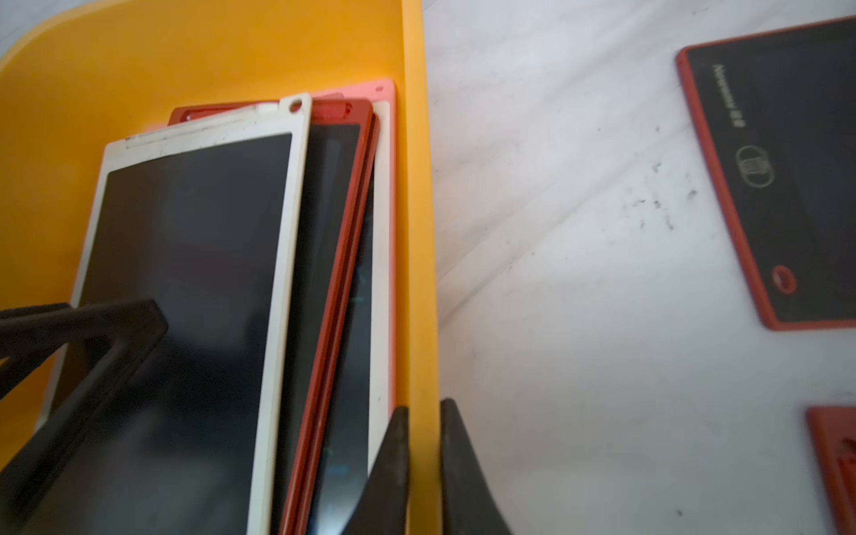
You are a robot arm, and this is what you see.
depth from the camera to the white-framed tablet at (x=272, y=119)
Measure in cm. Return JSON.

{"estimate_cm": 15.6}

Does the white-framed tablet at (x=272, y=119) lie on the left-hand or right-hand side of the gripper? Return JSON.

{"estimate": "left"}

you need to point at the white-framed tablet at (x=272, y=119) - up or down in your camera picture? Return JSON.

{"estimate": "up"}

